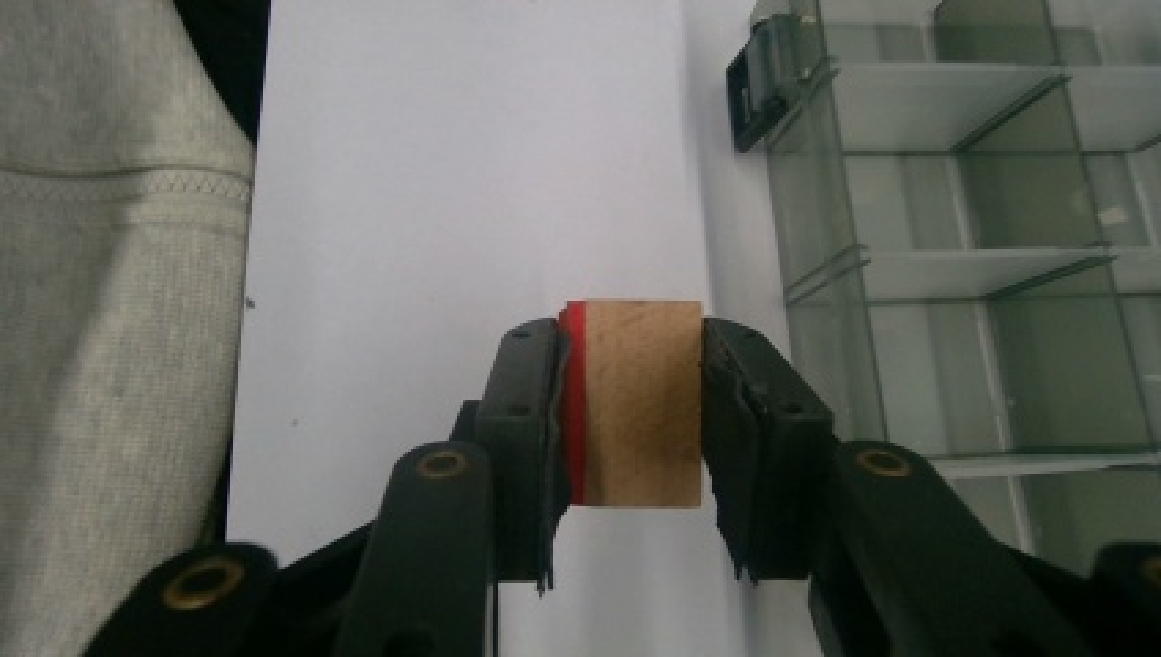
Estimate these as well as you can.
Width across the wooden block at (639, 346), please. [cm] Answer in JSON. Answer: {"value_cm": 1.8}
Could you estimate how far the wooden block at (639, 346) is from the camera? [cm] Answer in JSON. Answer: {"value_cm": 8.6}
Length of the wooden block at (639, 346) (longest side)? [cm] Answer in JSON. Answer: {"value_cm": 2.9}
